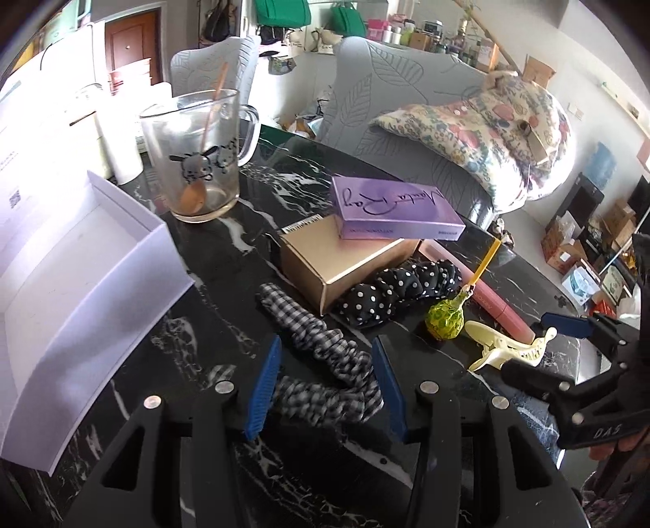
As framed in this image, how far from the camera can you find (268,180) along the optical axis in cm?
25.8

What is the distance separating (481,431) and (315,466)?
3.43 inches

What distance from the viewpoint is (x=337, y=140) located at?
475mm

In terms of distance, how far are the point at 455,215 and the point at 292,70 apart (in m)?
2.22

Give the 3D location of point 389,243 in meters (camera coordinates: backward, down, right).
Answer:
(-0.155, -0.020, 0.042)

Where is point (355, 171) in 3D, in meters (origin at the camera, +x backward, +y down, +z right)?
(-0.291, -0.130, 0.040)

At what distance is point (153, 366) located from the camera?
124mm

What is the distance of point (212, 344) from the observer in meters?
0.14

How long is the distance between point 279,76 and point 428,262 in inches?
85.65

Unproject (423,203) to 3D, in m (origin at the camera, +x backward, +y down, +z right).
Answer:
(-0.161, -0.051, 0.070)

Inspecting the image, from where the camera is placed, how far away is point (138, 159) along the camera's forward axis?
25.6 centimetres

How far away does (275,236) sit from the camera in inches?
8.00

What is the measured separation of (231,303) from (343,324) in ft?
0.25

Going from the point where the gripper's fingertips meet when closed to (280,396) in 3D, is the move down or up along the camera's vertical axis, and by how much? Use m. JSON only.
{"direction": "down", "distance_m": 0.031}

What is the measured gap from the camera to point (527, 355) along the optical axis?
0.13m

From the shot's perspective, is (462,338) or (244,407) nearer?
(244,407)

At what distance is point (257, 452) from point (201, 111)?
0.21 m

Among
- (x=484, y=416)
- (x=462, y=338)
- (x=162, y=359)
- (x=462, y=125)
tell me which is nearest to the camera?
(x=484, y=416)

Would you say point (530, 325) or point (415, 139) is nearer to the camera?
point (530, 325)

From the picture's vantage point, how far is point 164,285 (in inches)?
5.51

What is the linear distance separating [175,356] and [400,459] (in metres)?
0.15

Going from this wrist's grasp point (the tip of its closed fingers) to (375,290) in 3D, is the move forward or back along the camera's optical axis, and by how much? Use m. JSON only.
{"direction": "forward", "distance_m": 0.022}

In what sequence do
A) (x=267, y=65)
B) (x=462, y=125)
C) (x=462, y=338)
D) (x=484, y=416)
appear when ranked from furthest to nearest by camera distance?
(x=267, y=65), (x=462, y=125), (x=462, y=338), (x=484, y=416)

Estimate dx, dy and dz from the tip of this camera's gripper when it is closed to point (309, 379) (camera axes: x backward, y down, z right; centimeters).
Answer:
(-0.4, 2.5, -0.8)

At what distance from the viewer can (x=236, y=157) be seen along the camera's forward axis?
18.9cm

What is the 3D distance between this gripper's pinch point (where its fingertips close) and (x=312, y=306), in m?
0.04

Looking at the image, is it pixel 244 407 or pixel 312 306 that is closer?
pixel 244 407
